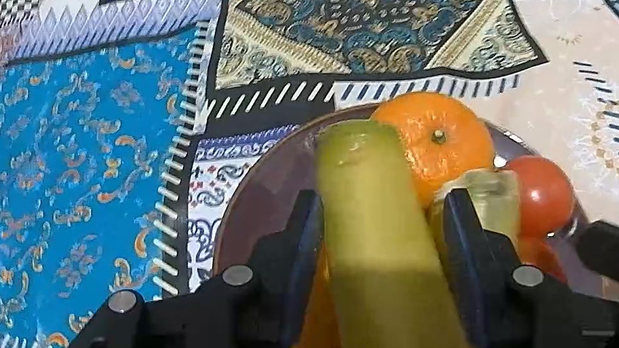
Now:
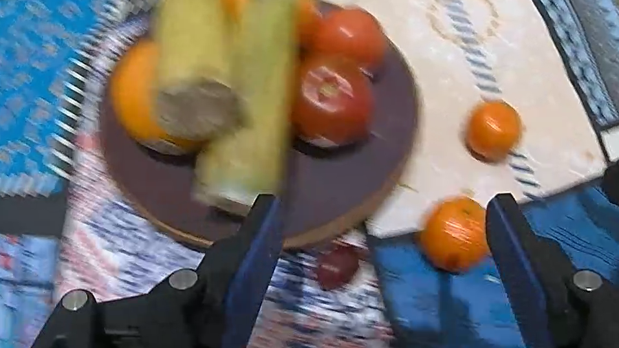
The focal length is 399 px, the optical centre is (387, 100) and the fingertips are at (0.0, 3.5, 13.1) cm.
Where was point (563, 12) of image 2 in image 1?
out of view
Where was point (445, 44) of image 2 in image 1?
[610, 175]
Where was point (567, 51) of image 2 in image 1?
out of view
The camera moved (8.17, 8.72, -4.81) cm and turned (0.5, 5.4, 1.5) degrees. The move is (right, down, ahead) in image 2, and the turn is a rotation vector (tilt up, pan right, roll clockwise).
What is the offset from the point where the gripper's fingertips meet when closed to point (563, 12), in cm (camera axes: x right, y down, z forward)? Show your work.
Match in image 1: out of view, so can't triangulate
Depth by eye ≈ 29.2 cm
Right of the camera ≈ 14.1 cm
Down from the camera ≈ -7.0 cm
From the fingertips = (right, down, depth) − fingertips = (14.1, -7.0, 29.2) − (0.0, 3.5, 13.1) = (14.1, -10.5, 16.1) cm
Would the fingertips close on that exact spot? no
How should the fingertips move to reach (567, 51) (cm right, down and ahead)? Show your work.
Match in image 1: out of view, so can't triangulate
Depth by eye ≈ 28.1 cm
Right of the camera ≈ 13.7 cm
Down from the camera ≈ -3.7 cm
From the fingertips = (right, down, depth) − fingertips = (13.7, -3.7, 28.1) − (0.0, 3.5, 13.1) = (13.7, -7.2, 15.0) cm
Would the fingertips close on that exact spot? no
